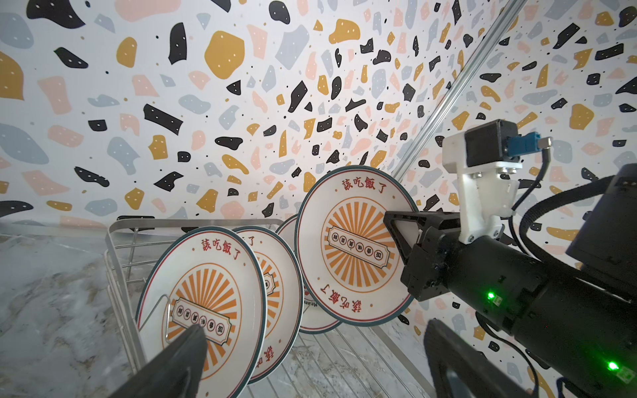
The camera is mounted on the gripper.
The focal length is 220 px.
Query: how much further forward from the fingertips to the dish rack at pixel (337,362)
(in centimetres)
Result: Along the gripper's pointing direction, the dish rack at pixel (337,362) lies ahead of the fingertips by 19.2 centimeters.
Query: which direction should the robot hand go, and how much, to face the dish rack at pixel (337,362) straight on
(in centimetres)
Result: The gripper is lined up with the dish rack at pixel (337,362) once it moves 4.5 centimeters right and 33.9 centimeters down.
